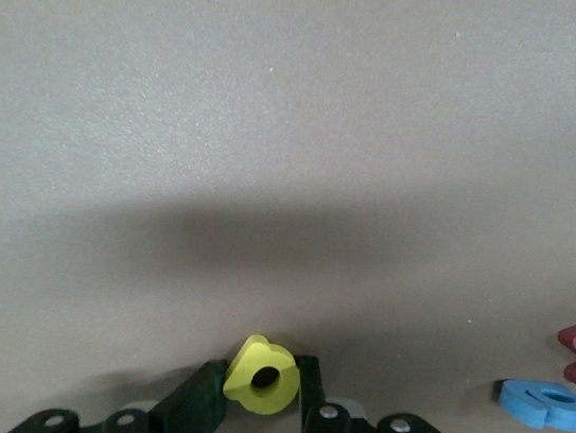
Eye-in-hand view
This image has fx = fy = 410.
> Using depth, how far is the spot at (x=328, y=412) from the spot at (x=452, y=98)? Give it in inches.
About 4.7 inches
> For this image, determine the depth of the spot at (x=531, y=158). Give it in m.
About 0.164 meters
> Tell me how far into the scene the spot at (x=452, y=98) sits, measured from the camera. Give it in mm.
About 157 millimeters
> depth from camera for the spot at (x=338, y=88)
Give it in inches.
About 5.9 inches
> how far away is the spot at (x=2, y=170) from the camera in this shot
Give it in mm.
About 134 millimeters
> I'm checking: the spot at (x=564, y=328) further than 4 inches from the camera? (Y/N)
Y
